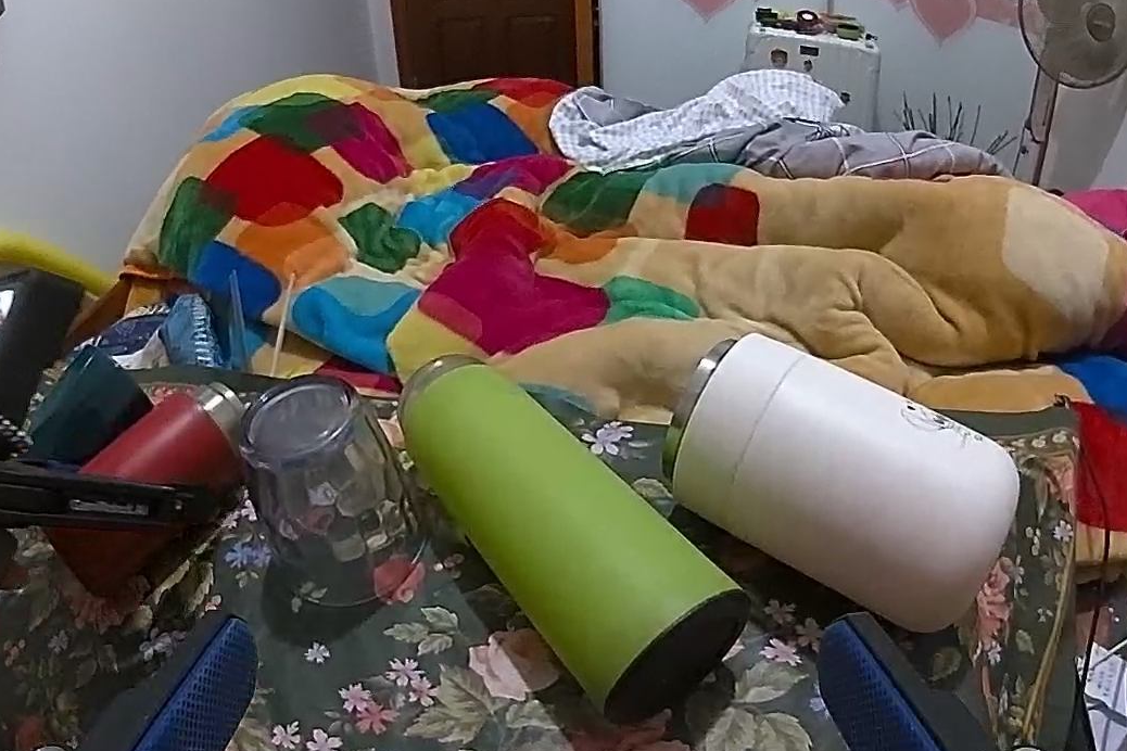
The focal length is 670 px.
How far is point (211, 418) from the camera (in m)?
0.33
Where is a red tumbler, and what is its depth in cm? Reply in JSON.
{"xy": [186, 443], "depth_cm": 31.1}
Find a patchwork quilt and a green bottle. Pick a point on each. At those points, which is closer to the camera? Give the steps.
Patchwork quilt: pixel (391, 227), depth ≈ 79.2 cm
Green bottle: pixel (620, 595), depth ≈ 21.3 cm
Depths: 21.3 < 79.2
Closer to the camera: green bottle
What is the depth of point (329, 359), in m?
0.62
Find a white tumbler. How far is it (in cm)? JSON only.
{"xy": [868, 492], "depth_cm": 21.9}
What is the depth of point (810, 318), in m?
0.56
